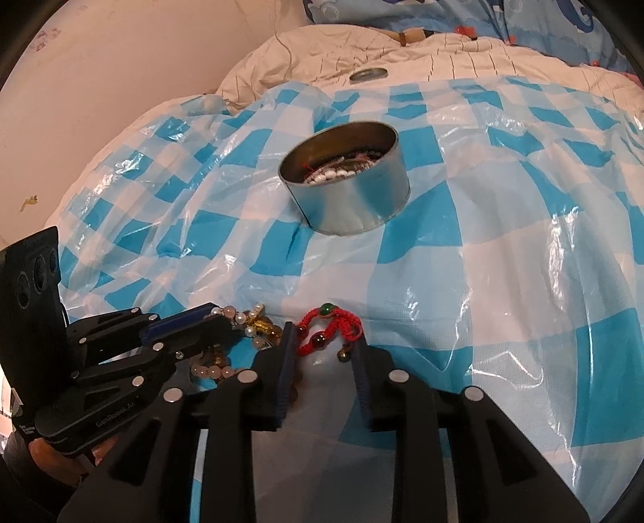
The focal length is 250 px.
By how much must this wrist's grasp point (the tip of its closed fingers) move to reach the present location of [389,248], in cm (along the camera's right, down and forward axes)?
(4.0, -5.0, 2.2)

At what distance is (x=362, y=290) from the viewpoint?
5.57 inches

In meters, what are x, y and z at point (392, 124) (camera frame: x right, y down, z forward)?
(0.076, -0.161, 0.232)

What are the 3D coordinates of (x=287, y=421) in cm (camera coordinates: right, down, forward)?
(-1.8, 7.6, 10.6)

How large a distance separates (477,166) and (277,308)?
0.164 metres

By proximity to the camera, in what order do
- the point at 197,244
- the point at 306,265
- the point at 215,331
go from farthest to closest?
the point at 197,244, the point at 306,265, the point at 215,331

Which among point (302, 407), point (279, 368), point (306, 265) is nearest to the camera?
point (279, 368)

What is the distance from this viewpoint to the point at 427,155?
0.193 m

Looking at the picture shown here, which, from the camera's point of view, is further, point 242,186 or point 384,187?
point 242,186

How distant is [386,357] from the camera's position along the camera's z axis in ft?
0.297

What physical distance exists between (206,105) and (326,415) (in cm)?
61.7

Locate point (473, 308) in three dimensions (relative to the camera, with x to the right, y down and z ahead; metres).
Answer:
(0.075, 0.019, 0.107)

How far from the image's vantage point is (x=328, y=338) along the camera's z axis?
0.423 ft

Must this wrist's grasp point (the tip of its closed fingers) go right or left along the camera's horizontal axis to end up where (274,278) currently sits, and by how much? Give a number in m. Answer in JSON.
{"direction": "left", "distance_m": 0.037}

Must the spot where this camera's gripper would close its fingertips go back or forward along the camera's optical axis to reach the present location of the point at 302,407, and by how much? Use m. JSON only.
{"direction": "back", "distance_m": 0.019}

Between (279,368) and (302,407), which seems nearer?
(279,368)

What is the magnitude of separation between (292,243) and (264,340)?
81mm

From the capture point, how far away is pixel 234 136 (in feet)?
0.986

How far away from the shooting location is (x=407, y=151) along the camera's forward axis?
0.202m

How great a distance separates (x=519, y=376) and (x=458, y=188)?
0.115 m

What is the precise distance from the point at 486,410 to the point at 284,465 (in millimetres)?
86

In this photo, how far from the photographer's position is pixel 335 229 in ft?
0.587

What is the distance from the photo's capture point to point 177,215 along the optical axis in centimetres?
28.3

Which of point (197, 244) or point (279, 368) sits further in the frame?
point (197, 244)

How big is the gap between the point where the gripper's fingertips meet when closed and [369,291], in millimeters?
36

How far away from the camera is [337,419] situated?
9.8 cm

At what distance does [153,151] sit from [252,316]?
0.411m
